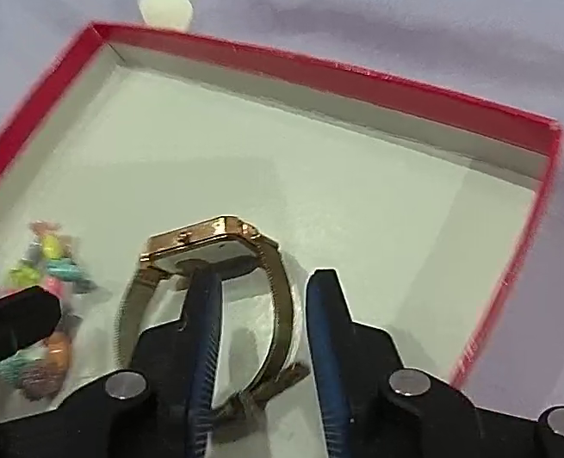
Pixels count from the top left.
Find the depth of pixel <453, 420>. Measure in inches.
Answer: 3.0in.
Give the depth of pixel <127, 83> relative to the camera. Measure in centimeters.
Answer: 22.8cm.
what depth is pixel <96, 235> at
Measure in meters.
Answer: 0.198m.
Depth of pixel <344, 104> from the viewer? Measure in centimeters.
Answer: 16.7cm.
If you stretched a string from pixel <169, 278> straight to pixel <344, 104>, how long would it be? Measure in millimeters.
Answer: 81mm.
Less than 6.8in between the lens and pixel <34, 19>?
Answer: No.
